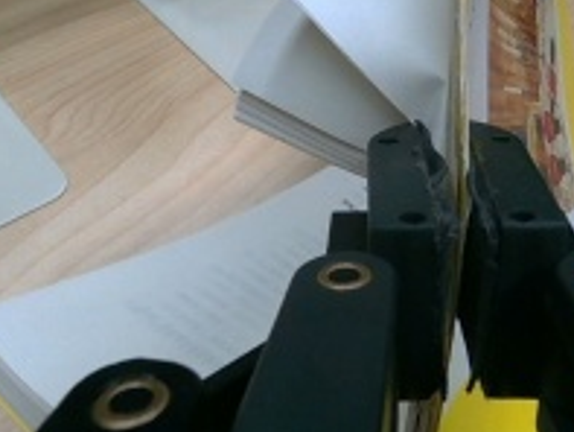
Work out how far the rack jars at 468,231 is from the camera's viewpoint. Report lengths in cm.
Not in view
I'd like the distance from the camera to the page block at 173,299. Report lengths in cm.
24.6
